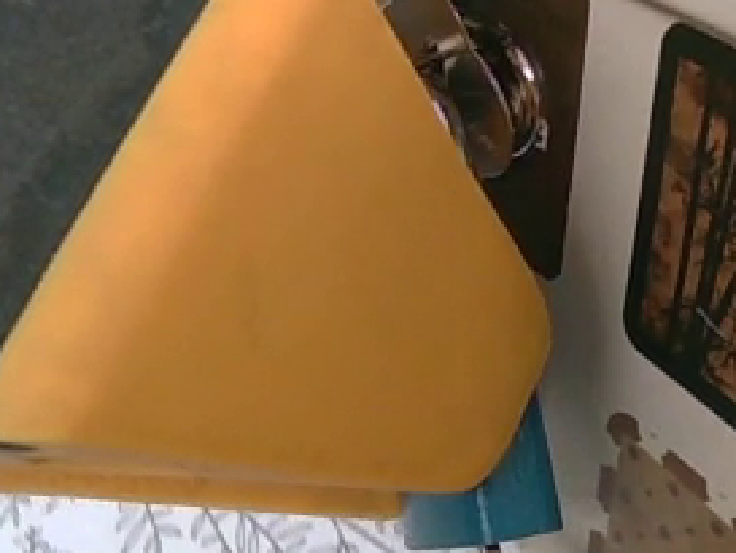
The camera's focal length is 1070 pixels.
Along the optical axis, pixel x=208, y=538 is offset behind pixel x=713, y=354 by 5.4 inches.
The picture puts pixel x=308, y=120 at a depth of 2.4 inches.
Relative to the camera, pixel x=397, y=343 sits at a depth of 2.7 inches.
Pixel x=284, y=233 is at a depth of 2.4 inches.
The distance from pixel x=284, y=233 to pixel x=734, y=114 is 1.1 inches.
